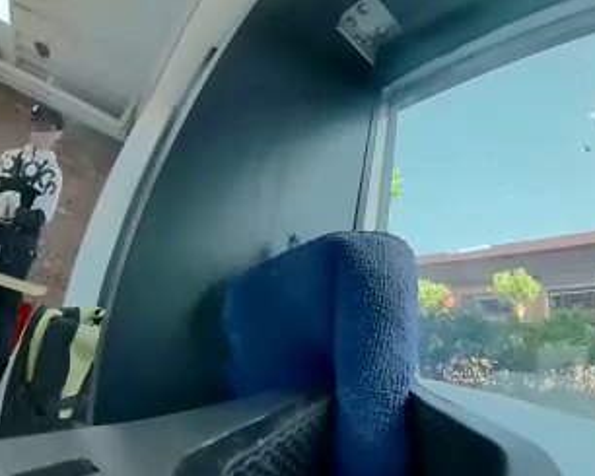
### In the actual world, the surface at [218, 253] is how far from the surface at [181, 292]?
approx. 0.022 meters

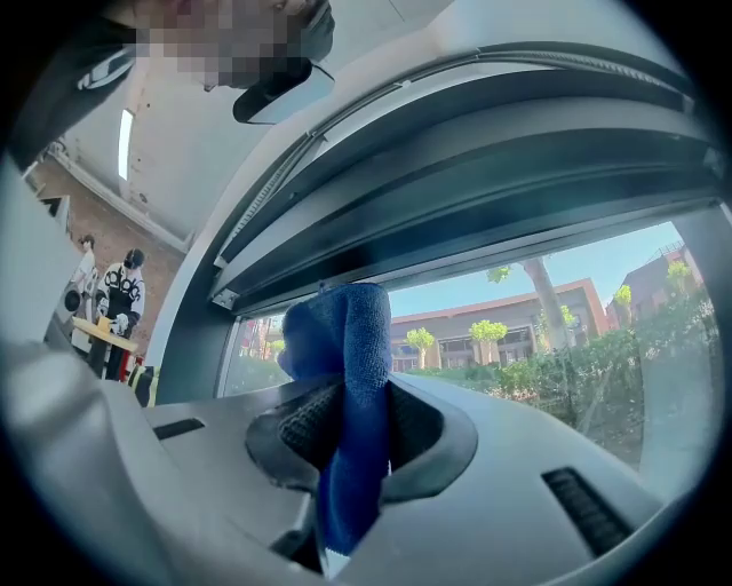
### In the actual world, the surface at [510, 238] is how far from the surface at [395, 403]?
approx. 0.128 meters

